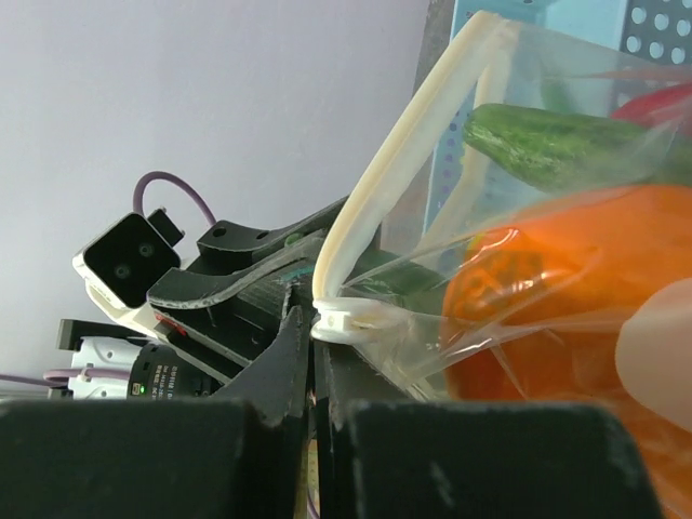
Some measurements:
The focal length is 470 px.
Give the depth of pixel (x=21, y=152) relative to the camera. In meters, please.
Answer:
Somewhere near 0.706m.
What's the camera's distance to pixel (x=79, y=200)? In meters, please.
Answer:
It's roughly 0.745m from the lens.
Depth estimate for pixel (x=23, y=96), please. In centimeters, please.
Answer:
Around 68.5cm.
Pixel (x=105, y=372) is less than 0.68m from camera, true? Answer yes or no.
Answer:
yes
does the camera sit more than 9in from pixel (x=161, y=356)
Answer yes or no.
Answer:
yes
